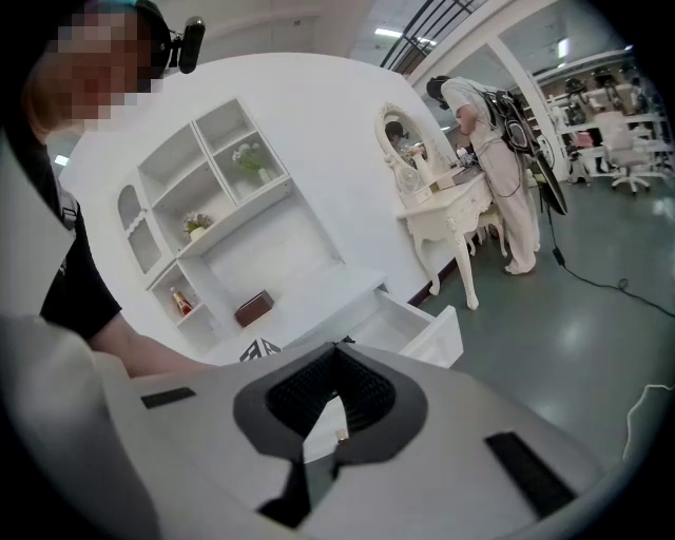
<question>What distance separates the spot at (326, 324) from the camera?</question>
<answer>45.6 centimeters from the camera.</answer>
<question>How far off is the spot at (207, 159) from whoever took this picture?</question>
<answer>Estimated at 56.5 centimeters.</answer>
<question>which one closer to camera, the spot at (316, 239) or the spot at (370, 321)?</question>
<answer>The spot at (370, 321) is closest.</answer>
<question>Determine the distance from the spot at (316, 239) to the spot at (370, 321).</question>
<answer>Roughly 64.9 centimeters.</answer>
